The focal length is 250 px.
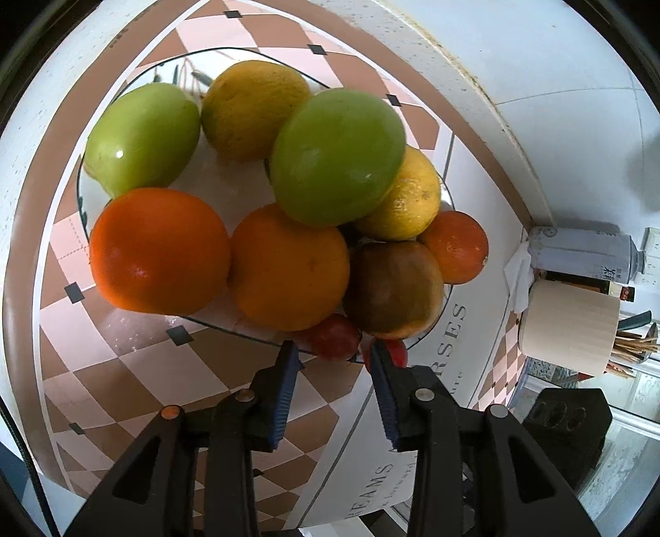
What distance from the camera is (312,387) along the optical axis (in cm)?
18.8

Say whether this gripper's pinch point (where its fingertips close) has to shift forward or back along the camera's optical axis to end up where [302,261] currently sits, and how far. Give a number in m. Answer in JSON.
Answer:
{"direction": "back", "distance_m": 0.023}

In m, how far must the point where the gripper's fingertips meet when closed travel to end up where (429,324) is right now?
0.061

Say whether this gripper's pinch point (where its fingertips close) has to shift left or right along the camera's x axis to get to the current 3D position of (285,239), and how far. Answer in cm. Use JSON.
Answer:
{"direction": "left", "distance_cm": 1.9}

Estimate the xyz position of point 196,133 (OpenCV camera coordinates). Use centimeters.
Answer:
(-6.3, -6.9, 9.1)

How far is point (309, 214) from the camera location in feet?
0.304

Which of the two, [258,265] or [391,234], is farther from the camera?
[391,234]

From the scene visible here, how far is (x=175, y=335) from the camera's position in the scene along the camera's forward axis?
137 millimetres

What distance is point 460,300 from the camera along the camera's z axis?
10.28 inches

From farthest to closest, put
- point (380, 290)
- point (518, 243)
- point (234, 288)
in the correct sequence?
1. point (518, 243)
2. point (380, 290)
3. point (234, 288)

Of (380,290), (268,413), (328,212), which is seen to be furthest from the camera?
(380,290)

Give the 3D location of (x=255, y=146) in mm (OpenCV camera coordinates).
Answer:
(-36, -62, 102)

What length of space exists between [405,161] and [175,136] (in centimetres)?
11.3

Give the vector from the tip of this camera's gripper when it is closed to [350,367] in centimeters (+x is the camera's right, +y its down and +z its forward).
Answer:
(1.5, 3.7, 7.1)

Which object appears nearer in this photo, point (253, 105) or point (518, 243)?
point (253, 105)

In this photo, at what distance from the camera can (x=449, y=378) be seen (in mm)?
279

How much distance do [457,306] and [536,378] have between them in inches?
23.32

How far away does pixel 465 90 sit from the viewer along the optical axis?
0.608 ft

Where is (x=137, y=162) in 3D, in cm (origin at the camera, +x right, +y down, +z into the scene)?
(-8.0, -4.8, 7.2)

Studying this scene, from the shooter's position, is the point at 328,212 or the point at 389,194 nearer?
the point at 328,212

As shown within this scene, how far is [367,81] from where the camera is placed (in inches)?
6.68

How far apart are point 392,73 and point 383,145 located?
7.37 inches

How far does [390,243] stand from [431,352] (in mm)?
165

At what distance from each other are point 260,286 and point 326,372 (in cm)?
11.4

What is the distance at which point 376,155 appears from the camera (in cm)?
8.0

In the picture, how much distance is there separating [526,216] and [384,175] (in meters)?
0.420

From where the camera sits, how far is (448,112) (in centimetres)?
21.8
